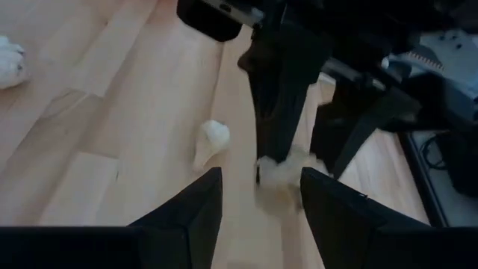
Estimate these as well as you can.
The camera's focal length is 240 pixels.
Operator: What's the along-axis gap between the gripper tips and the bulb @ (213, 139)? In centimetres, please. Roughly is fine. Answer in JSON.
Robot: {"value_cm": 17}
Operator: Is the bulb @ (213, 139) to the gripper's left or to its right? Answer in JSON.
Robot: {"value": "left"}
